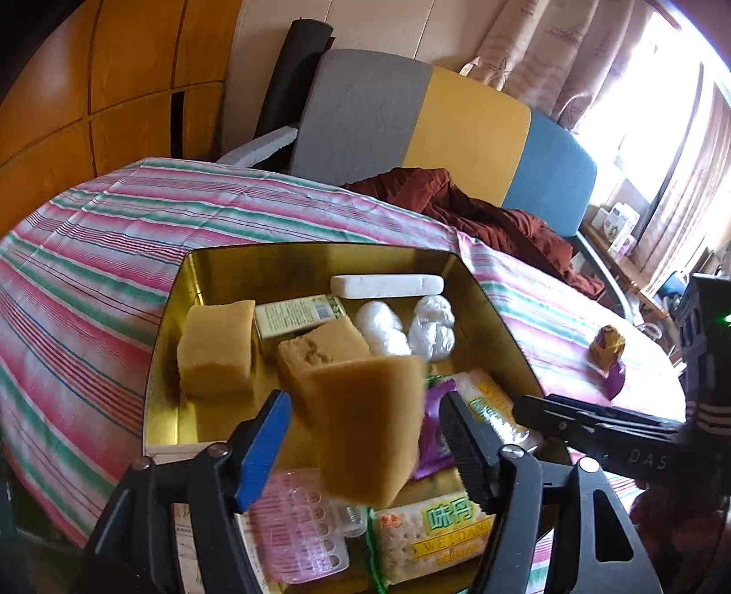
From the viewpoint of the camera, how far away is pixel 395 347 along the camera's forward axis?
0.673ft

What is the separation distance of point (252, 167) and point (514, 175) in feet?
2.73

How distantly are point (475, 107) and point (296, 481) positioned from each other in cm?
102.1

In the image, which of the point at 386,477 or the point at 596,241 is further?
the point at 596,241

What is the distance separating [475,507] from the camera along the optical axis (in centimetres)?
13.8

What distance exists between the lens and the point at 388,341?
0.21 meters

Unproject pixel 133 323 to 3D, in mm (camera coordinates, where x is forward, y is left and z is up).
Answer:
(197, 215, -4)

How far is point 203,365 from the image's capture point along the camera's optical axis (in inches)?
6.29

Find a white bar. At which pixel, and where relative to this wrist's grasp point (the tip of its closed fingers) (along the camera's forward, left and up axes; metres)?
(386, 286), offset (0.106, -0.020, 0.063)

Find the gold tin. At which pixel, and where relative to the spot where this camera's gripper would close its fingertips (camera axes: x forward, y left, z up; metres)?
(169, 320), offset (0.035, 0.138, 0.034)

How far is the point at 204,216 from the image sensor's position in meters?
0.32

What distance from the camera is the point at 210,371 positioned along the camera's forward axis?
16.3 cm

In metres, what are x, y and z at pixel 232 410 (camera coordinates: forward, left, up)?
(0.179, 0.094, -0.065)

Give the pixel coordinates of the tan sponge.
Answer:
(366, 425)

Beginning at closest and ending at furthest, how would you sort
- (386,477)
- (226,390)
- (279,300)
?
(386,477), (226,390), (279,300)

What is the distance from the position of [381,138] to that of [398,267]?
721 millimetres

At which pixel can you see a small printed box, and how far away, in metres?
(297, 315), 0.210 metres

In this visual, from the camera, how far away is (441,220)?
20.30 inches

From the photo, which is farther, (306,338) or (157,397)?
(306,338)

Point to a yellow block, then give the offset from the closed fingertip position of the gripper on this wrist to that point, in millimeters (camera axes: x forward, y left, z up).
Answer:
[215,352], offset (37, 98, 13)

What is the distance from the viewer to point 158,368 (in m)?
0.14

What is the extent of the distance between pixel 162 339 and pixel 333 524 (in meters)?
0.15
